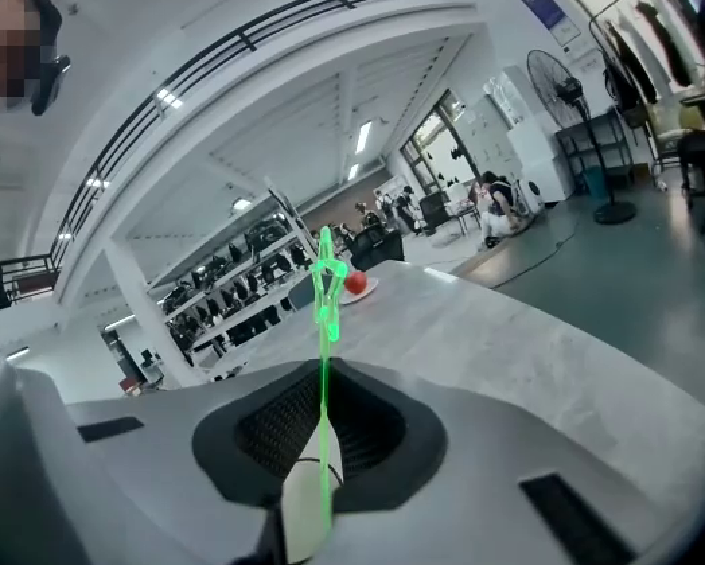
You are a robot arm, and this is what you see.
1. Based on this photo, what's the distance between the spot at column 398, row 137 and the spot at column 265, row 147?
A. 3.6 m
B. 1.5 m
C. 5.6 m
D. 2.3 m
A
2. Along the viewing direction, how far away is the spot at column 167, row 316?
A. 0.7 m
B. 1.1 m
C. 0.4 m
D. 1.7 m
D
3. Along the camera's depth axis, how much farther is the spot at column 265, row 147 than the spot at column 159, row 147?
A. 0.7 m
B. 1.2 m
C. 2.1 m
D. 3.5 m
B
